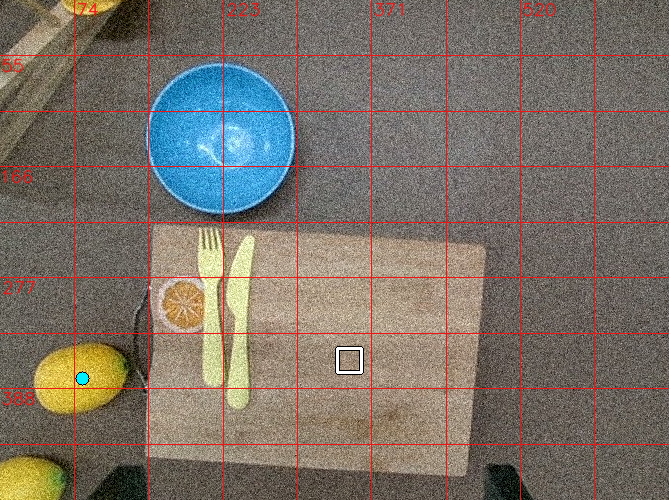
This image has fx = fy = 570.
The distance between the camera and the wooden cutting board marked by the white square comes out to 57.4 cm.
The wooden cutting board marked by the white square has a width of 32.3 cm.
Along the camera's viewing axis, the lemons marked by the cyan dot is 53.0 cm out.
